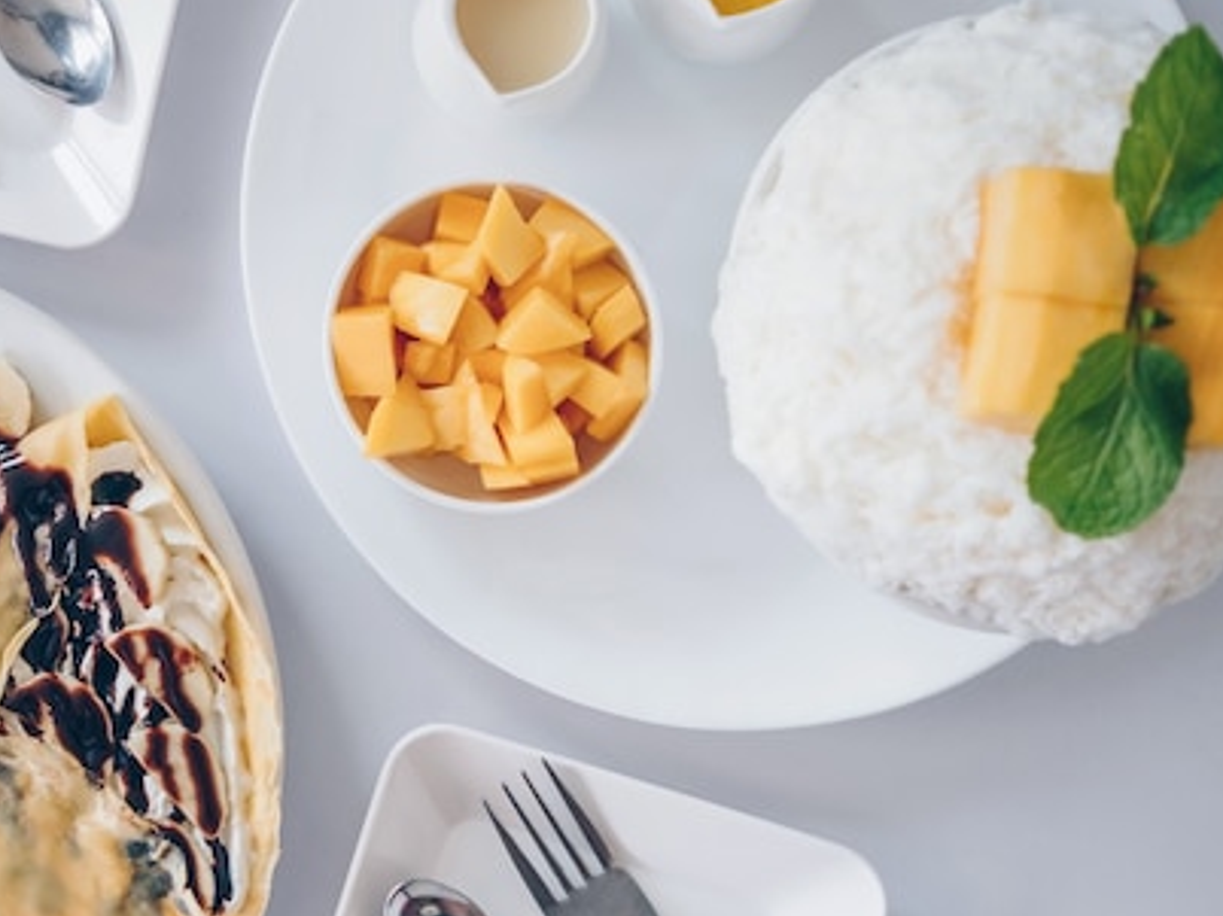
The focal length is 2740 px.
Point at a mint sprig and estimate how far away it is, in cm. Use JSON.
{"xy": [1127, 366], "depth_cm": 53.2}
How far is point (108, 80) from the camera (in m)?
0.645
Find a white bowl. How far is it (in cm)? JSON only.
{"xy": [448, 467], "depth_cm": 62.0}
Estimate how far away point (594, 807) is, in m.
0.637
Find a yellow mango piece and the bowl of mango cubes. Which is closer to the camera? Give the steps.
Yellow mango piece: at (1026, 354), depth ~ 54.0 cm
Bowl of mango cubes: at (491, 345), depth ~ 61.4 cm
Comparison: 54.0 < 61.4
Closer: yellow mango piece
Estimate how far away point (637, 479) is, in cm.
63.0
